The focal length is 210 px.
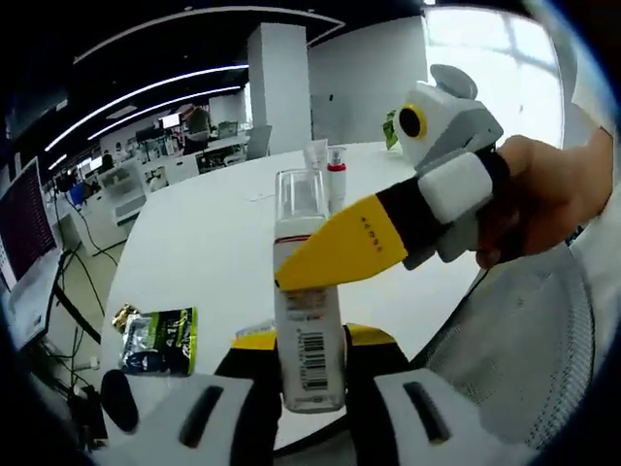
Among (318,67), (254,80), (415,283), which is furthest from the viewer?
(318,67)

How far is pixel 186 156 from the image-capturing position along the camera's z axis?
185.2 cm

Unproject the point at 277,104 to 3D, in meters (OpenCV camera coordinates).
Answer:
(-0.520, -1.822, 2.441)

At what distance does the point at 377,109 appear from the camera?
7.761 feet

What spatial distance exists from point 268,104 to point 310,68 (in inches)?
55.86

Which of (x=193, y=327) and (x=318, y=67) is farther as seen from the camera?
(x=318, y=67)

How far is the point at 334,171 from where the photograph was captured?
42.3 cm

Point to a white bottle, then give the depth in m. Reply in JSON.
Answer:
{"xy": [309, 330], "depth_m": 0.083}

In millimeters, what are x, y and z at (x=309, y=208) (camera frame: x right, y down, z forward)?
(-2, -12, 98)

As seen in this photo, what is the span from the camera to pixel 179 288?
30.7cm

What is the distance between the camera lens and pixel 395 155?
1125mm

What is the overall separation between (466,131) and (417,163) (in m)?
0.052

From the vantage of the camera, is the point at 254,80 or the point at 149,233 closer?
the point at 149,233

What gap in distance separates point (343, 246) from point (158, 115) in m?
5.963

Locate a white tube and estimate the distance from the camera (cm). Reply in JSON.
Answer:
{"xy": [315, 154], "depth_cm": 38.9}

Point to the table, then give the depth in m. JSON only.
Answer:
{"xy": [194, 243], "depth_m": 0.425}

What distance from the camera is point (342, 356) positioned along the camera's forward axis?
0.082 m

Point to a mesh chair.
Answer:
(529, 330)

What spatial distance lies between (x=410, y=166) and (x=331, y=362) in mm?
1054

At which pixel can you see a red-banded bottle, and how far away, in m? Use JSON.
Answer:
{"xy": [337, 166], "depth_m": 0.422}

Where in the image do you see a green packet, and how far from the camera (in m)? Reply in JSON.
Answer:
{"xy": [161, 341], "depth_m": 0.209}

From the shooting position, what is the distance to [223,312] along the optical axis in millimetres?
274

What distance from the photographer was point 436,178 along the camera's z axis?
0.065m
